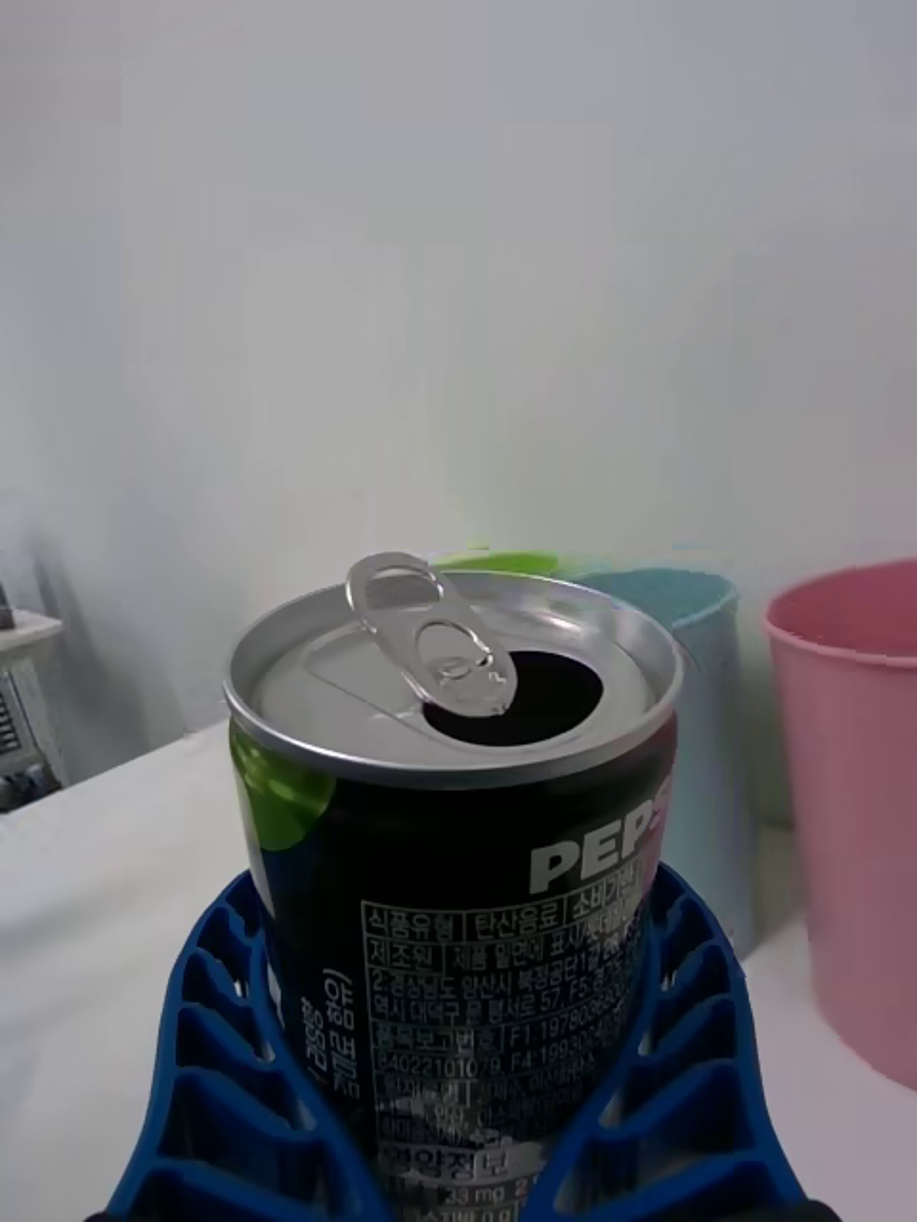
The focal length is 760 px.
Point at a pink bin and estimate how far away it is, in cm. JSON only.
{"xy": [862, 802], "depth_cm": 31.7}
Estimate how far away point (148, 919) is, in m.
0.622
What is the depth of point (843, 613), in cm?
41.1
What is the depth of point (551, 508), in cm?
63.9
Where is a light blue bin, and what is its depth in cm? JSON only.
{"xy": [698, 747], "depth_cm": 41.3}
